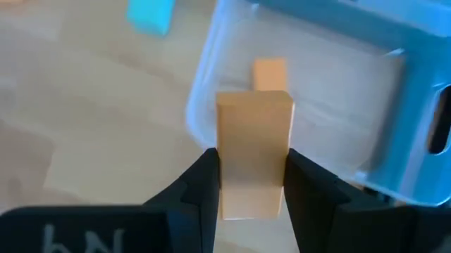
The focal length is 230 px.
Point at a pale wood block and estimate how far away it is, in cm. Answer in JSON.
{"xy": [254, 112], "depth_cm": 9.0}
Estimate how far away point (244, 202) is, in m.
0.106
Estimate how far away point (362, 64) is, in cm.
24.3
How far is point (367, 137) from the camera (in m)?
0.245
